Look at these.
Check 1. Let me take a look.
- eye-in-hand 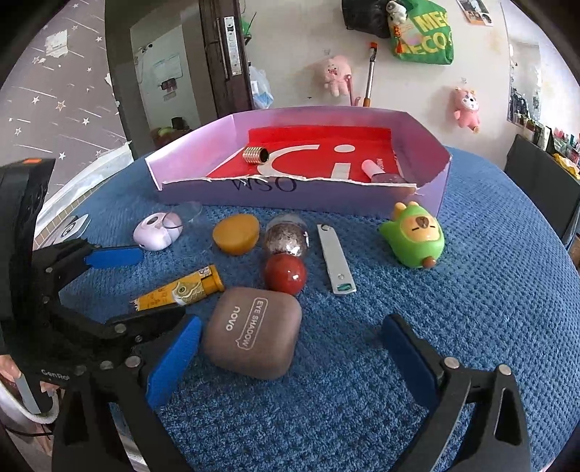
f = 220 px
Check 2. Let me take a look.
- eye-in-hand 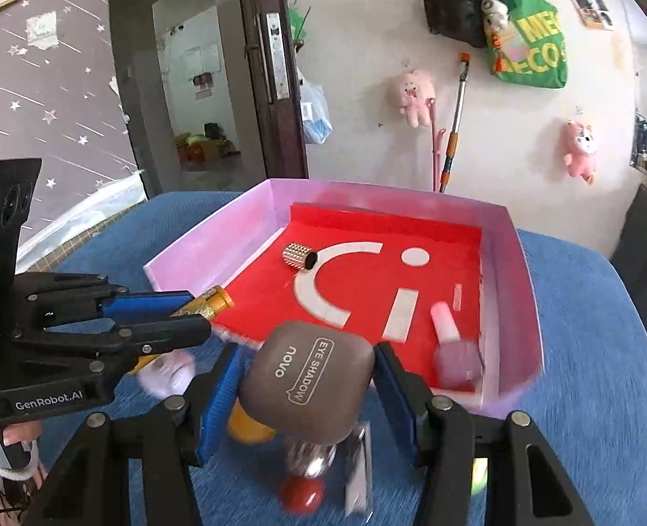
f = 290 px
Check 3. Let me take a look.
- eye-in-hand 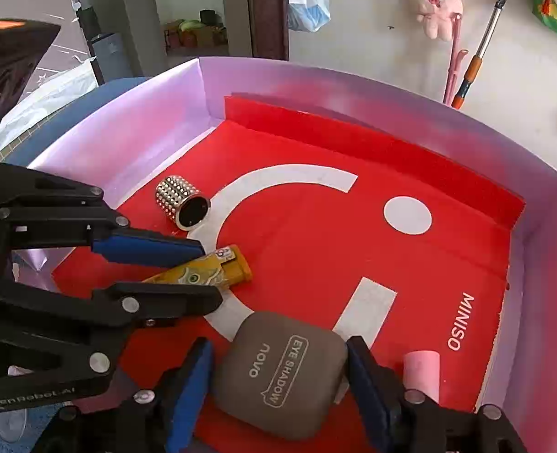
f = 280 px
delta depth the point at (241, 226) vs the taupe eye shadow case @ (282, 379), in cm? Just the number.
7.6
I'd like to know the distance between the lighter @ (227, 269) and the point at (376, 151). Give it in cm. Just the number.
13.2
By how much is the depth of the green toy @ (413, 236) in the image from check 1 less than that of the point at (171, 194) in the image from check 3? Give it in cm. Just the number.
4.0
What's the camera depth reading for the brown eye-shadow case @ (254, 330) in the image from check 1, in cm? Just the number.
10.3
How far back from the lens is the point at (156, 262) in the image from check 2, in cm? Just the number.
23.5
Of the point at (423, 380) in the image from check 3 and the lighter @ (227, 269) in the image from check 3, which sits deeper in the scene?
lighter @ (227, 269) in the image from check 3
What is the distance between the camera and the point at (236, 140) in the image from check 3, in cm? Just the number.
23.0
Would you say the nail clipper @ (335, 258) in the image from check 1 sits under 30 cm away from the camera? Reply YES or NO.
YES
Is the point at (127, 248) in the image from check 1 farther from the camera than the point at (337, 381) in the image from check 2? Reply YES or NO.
YES
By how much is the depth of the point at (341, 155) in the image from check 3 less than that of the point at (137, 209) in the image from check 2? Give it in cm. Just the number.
37.0
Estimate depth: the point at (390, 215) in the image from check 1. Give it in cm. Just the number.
17.7
